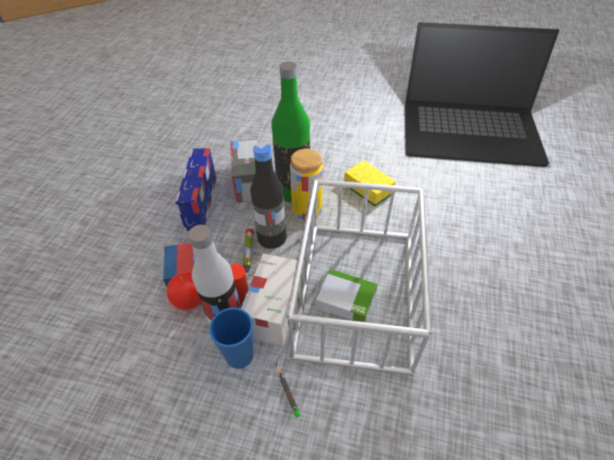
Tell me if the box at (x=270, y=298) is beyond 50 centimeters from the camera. Yes.
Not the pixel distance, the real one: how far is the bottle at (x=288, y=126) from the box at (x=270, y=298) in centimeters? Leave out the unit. 32.5
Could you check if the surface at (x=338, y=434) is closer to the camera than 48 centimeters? No.
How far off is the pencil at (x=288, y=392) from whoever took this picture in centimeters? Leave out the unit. 66.5
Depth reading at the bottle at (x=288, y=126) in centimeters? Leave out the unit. 80.6
